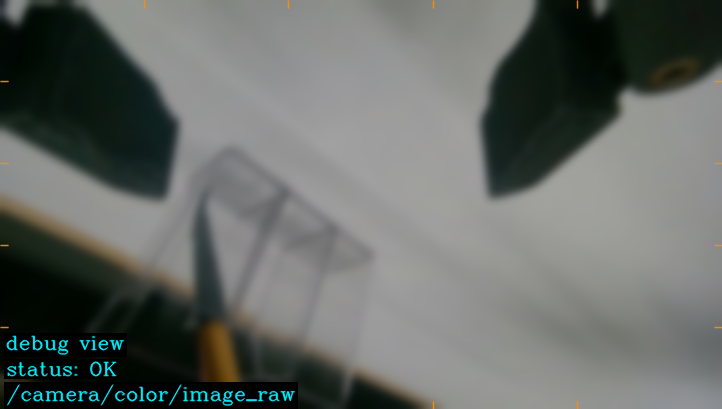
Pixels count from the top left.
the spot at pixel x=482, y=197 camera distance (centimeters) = 19.8
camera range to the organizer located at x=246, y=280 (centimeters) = 18.5
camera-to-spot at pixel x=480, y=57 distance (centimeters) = 14.0
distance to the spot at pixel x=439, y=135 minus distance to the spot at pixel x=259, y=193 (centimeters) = -3.7
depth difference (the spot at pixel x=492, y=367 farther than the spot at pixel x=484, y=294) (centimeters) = 11.7
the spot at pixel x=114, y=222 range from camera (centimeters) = 31.2
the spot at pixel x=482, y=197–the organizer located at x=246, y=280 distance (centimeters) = 13.0
